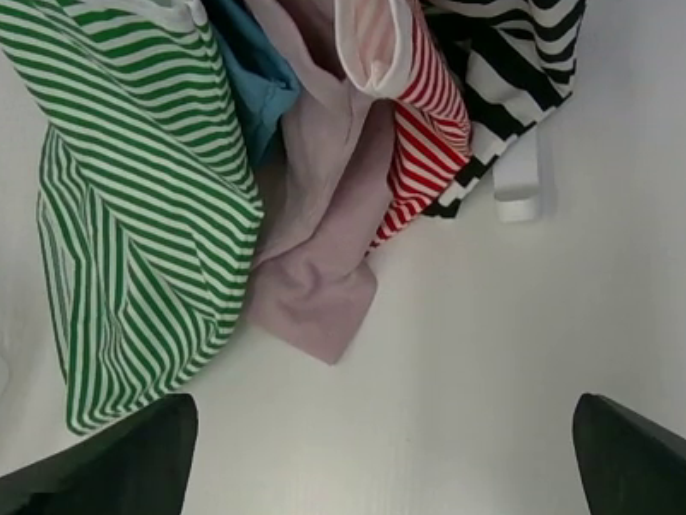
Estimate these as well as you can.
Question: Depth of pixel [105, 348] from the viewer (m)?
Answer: 0.505

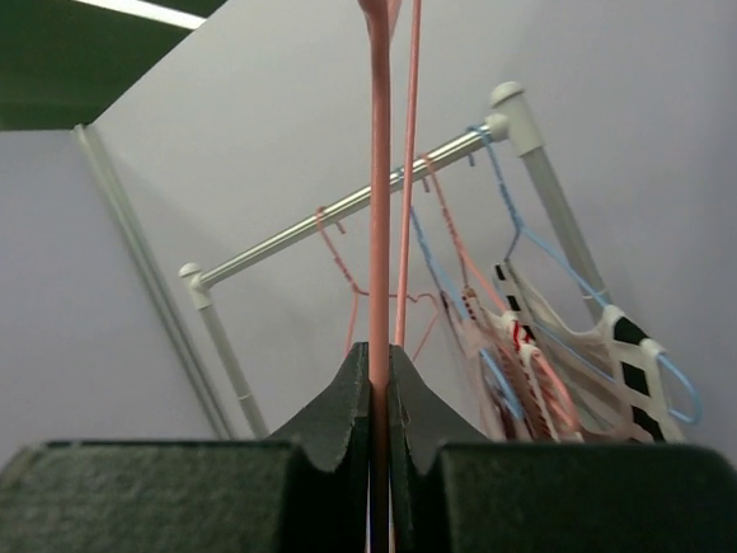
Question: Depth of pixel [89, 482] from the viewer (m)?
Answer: 0.032

